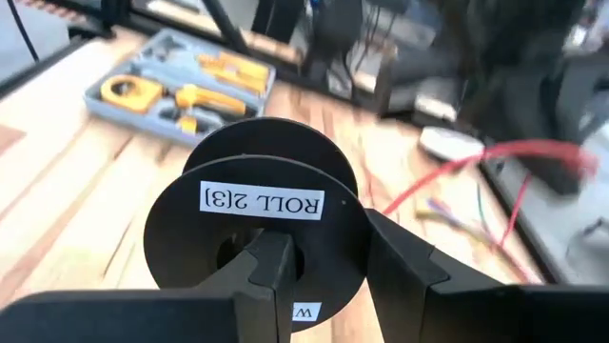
Prompt: what length is the white label at x=226, y=198
(in centimeters)
Response: 3.4

Prompt: Please tell me the depth of the labelled flange at x=269, y=136 as seen from the camera. (in centimeters)
Response: 10.5

Prompt: In the actual world, the white label at x=226, y=198 is how far from the labelled flange at x=269, y=136? (in centimeters)
Response: 2.9

Prompt: How far does the white label at x=226, y=198 lie from the point of view of this shot? (in centimeters)
Response: 8.6

